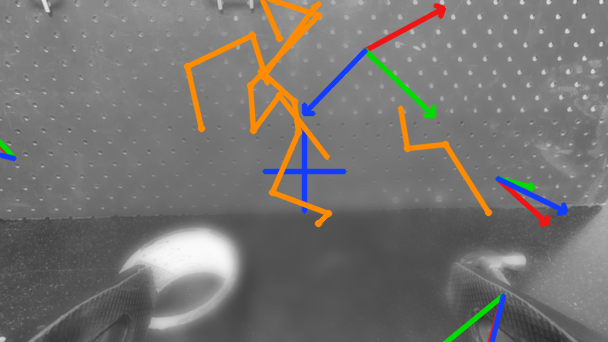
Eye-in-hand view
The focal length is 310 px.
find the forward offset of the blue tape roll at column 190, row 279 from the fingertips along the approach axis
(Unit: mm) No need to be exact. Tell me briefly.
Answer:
129 millimetres.
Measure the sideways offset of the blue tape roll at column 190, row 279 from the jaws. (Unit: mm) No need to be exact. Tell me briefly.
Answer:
Roughly 105 millimetres left.
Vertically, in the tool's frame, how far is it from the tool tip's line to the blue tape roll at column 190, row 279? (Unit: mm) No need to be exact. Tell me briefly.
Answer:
Just 146 millimetres down.
